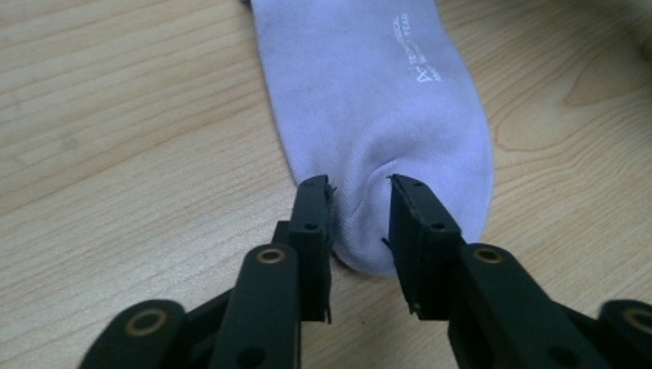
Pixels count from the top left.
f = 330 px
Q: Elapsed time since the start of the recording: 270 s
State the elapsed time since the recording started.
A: 270 s
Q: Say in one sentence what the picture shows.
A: The picture shows a black two-jawed gripper at the end of a pale purple sock lying on a wood-grain surface.
Q: I want to know how far the sock near 369,85 is from the camera. Report lengths in millimeters.
A: 109
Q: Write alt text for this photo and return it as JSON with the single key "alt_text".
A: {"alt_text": "Black gripper jaws at the rounded end of a lavender sock on a light wood-grain surface"}
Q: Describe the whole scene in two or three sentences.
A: A lavender fabric item that looks like a sock lies on a light wood-grain surface, with small white printing on it. Two black gripper jaws reach in from the bottom of the view, positioned at the rounded end of the fabric, which is slightly wrinkled between them.
